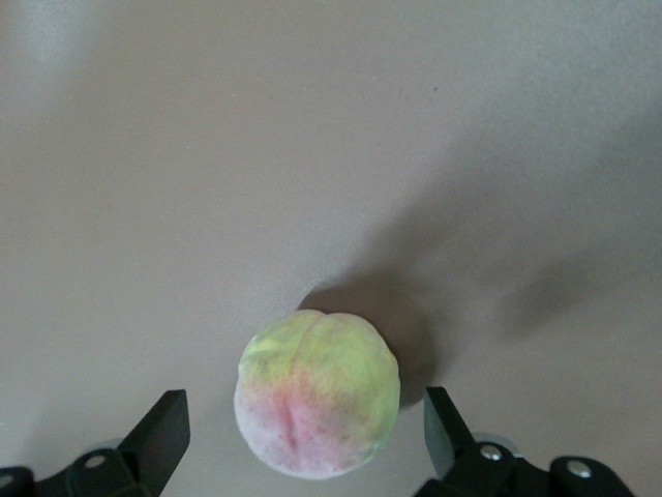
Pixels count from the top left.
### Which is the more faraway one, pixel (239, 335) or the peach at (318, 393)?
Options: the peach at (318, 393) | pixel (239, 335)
pixel (239, 335)

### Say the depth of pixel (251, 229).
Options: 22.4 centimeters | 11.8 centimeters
22.4 centimeters

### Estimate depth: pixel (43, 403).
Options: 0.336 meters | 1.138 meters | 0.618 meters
0.336 meters

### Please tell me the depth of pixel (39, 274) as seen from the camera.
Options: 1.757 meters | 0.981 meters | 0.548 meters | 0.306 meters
0.306 meters

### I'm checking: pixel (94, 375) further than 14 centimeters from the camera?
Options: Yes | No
Yes

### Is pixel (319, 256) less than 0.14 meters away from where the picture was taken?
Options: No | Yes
No

